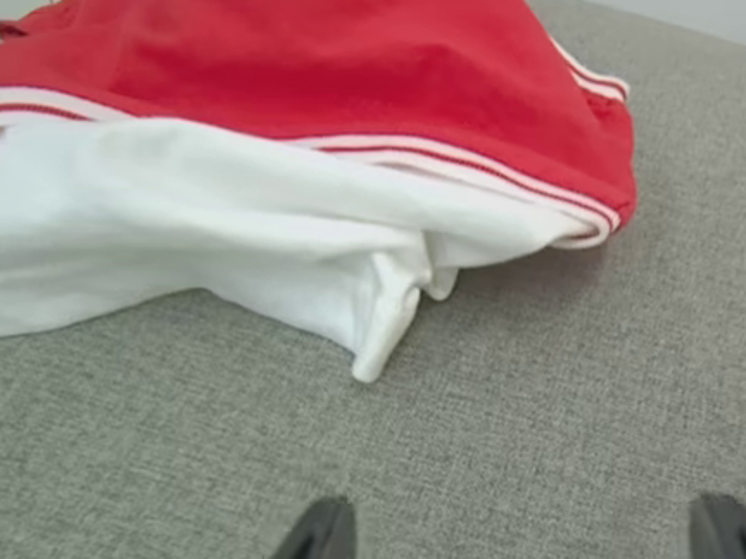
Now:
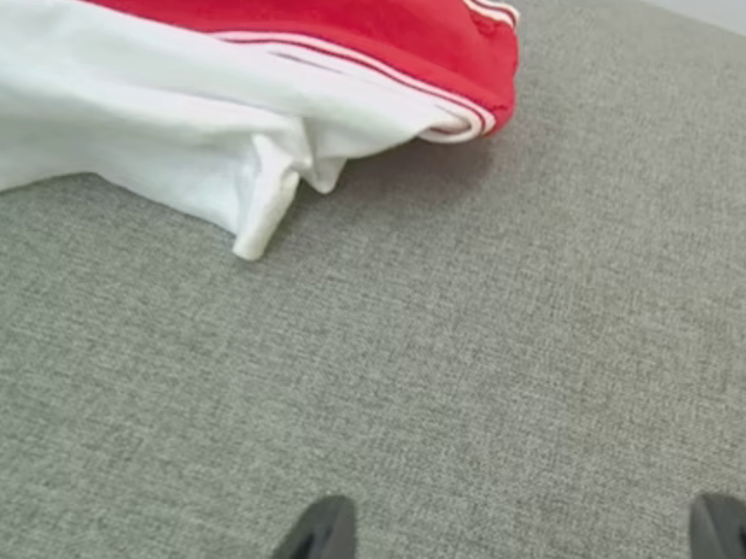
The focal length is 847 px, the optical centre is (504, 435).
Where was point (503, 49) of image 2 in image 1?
[618, 131]
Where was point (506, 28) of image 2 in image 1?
[619, 106]
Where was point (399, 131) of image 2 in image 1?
[526, 242]
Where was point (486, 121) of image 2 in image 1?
[612, 222]
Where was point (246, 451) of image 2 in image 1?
out of view
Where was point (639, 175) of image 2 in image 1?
out of view
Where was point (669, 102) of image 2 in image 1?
out of view
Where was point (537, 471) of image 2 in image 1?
out of view
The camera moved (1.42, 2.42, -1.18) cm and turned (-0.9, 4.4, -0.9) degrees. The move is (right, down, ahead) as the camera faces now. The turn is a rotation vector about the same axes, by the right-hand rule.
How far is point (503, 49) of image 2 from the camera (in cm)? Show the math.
In image 1: (618, 131)
Lens distortion: small
Corrected for the turn = (618, 131) rotated by (0.9, -4.4, 0.9) degrees = (558, 120)
Parallax in y = 120 - 49 = 71 px
Pixels from centre = 120 - 435 = -315 px
Depth = (focal length · move down - pixels from centre · move ahead) / parallax = (847 · 2.42 - (-315) · (-1.18)) / 71 = (2049.74 - 371.7) / 71 = 1678.04 / 71 = 23.6 cm
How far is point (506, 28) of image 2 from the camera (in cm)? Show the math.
In image 1: (619, 106)
Lens distortion: small
Corrected for the turn = (619, 106) rotated by (0.9, -4.4, 0.9) degrees = (559, 95)
Parallax in y = 95 - 28 = 67 px
Pixels from centre = 95 - 435 = -340 px
Depth = (focal length · move down - pixels from centre · move ahead) / parallax = (847 · 2.42 - (-340) · (-1.18)) / 67 = (2049.74 - 401.2) / 67 = 1648.54 / 67 = 24.6 cm
